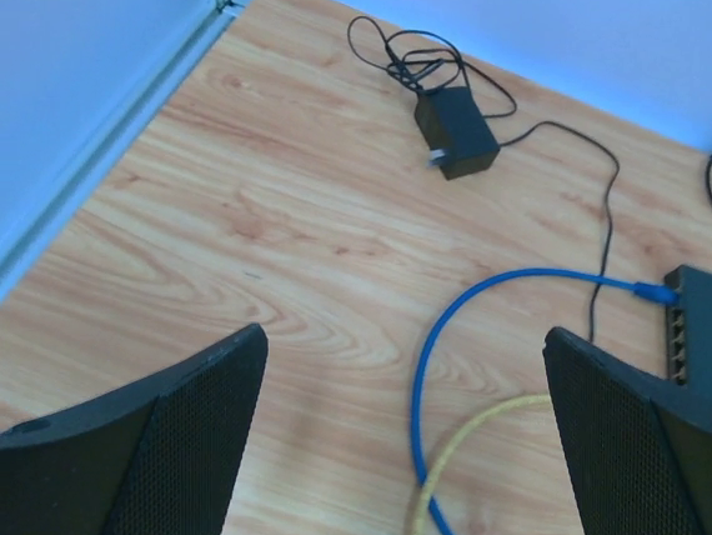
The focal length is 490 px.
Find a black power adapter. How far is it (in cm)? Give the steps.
Location: (456, 133)
Edges: (442, 89), (471, 173)
Apparent size = sqrt((471 - 442)**2 + (173 - 89)**2) = 89 px
Actual size ~ 7.5 cm
Depth = focal length * actual size / apparent size = 490 * 7.5 / 89 = 41.3 cm
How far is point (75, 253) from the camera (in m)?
0.317
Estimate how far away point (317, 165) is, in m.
0.391
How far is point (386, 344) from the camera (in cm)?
33.4
